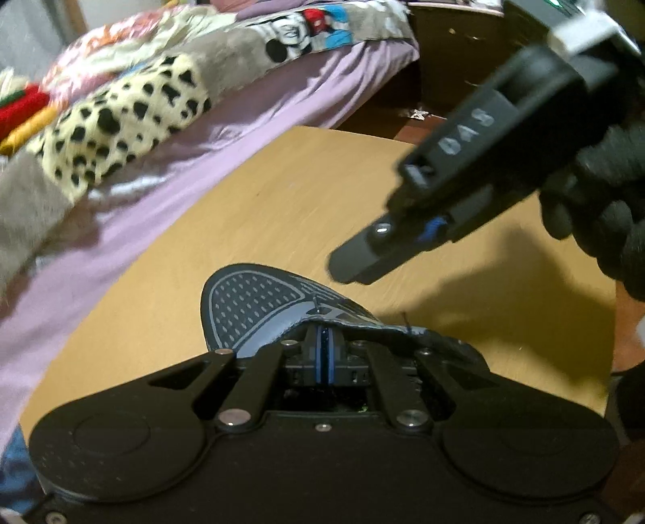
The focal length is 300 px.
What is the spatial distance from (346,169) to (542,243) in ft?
0.80

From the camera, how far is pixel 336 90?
645 millimetres

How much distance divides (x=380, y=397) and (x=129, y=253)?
1.331ft

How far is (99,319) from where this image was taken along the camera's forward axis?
271mm

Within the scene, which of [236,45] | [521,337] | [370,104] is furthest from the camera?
[370,104]

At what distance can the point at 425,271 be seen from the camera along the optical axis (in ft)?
0.81

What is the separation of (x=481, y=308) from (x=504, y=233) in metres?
0.09

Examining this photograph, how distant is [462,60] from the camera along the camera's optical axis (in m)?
0.82

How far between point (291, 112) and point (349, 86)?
211 millimetres

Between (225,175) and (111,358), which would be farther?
(225,175)

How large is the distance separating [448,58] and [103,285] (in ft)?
3.95

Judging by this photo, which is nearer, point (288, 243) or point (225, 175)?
point (288, 243)

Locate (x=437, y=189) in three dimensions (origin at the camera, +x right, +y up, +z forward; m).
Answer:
(0.039, 0.024, 0.097)

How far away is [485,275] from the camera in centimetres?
23.0

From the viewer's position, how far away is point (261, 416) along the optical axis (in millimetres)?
61

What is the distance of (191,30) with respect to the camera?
96.6 centimetres

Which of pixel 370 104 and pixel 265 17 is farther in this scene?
pixel 370 104

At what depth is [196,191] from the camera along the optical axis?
0.43m

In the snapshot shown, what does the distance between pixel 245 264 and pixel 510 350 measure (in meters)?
0.20

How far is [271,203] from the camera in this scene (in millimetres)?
343

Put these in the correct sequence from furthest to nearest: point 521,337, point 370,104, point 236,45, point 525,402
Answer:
point 370,104 → point 236,45 → point 521,337 → point 525,402

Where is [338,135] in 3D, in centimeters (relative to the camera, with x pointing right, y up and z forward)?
(2.1, 18.7, 42.7)

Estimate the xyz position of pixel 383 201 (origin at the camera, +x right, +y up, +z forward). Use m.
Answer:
(0.063, 0.062, 0.312)
